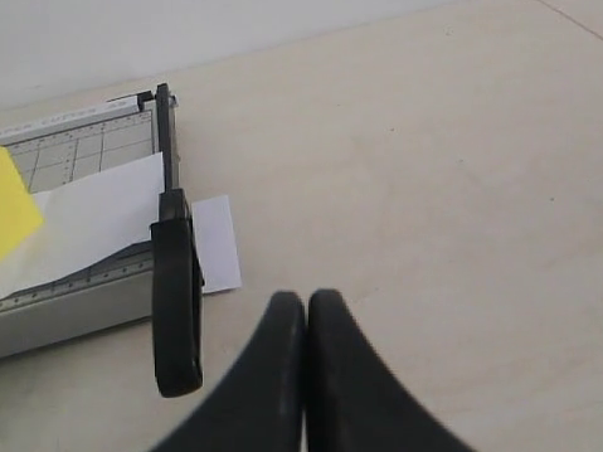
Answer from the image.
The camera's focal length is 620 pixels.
How much is the distance from point (538, 231) to point (345, 442), in mm? Just the number.
=> 350
Is point (458, 339) further away from the camera than point (335, 316)? (yes/no)
=> Yes
Which is at less depth: point (394, 74) or point (538, 231)?
=> point (538, 231)
How much is the distance from point (402, 390) to point (394, 74), in mm? Just the number.
=> 519
Is point (533, 183) set back farther from the camera than point (402, 390)? (yes/no)
=> Yes
